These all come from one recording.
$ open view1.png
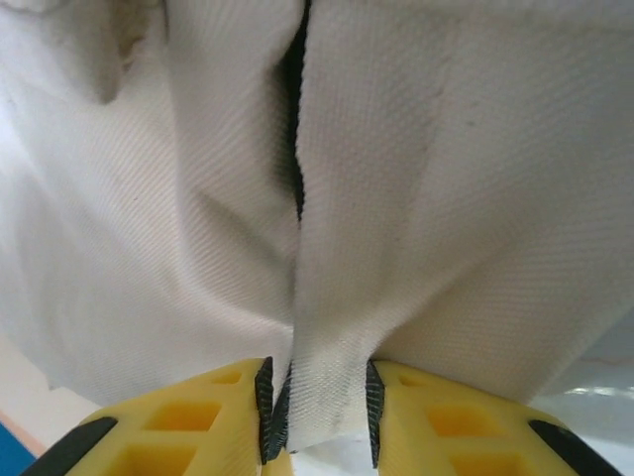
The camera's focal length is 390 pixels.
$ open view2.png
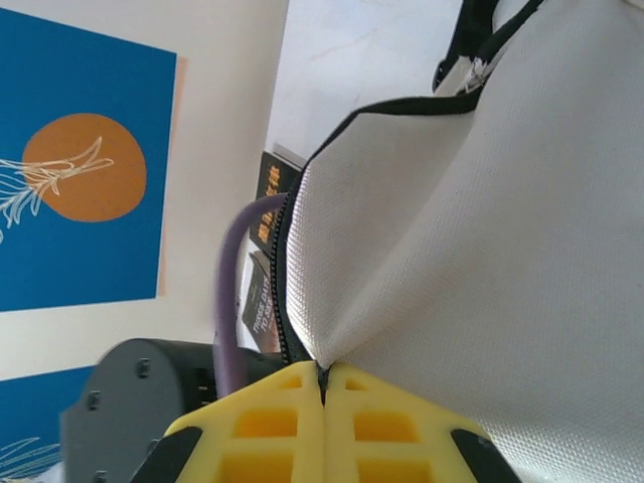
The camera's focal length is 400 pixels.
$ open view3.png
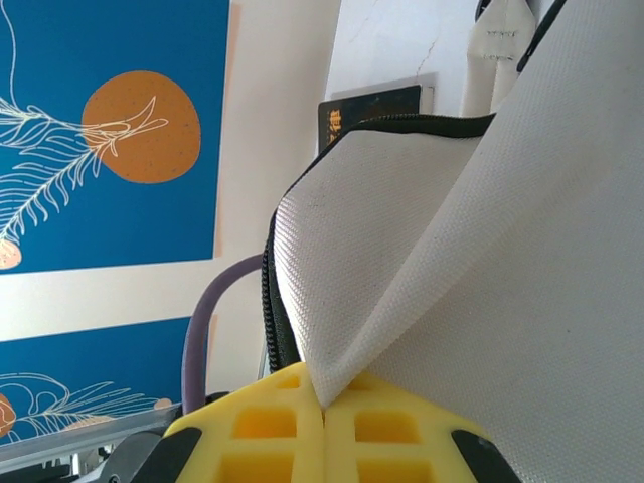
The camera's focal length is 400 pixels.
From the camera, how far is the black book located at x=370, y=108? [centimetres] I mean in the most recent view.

approx. 45.6 cm

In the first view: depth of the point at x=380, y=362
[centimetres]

approx. 8.7 cm

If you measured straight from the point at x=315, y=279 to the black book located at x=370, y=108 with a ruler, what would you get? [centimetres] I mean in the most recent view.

approx. 40.5 cm

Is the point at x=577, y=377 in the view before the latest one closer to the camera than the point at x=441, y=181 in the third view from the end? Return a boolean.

false

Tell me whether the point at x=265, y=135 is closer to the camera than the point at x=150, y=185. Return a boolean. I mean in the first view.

true

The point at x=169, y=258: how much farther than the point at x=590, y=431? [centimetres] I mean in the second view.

approx. 56.6 cm

